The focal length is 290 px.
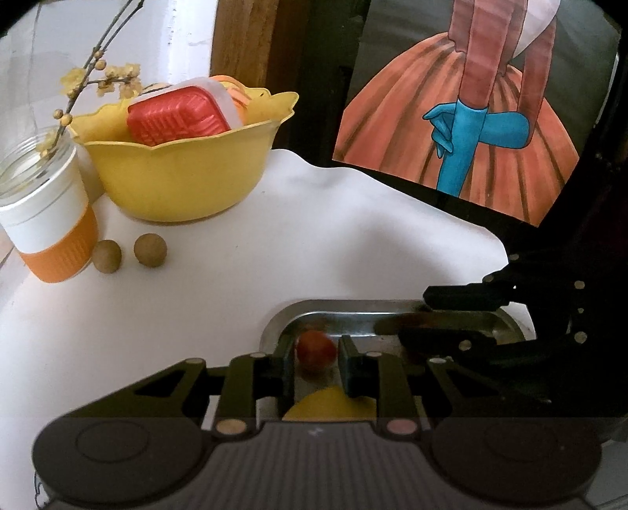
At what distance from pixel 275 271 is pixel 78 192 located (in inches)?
6.70

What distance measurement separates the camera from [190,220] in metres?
0.249

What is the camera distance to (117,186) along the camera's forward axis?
0.599ft

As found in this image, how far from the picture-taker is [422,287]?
24.9cm

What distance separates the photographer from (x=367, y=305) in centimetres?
19.7

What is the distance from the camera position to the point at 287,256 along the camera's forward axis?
24.3cm

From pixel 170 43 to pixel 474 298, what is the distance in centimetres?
44.9

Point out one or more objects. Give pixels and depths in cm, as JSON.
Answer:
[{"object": "white-covered table", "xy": [314, 235], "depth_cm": 26.7}]

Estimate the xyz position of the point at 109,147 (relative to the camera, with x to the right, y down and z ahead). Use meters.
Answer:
(-0.131, -0.078, 0.137)

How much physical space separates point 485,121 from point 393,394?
2.042ft

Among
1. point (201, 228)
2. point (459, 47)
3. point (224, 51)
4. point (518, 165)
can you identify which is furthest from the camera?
point (518, 165)

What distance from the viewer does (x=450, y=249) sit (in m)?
0.299

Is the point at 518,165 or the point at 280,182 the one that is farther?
the point at 518,165

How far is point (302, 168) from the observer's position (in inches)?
13.83

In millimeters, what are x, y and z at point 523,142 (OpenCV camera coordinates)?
(464, -288, 481)

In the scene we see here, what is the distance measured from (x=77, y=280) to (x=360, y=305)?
22.4 cm

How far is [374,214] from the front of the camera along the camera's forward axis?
31.2cm

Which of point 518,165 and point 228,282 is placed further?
point 518,165
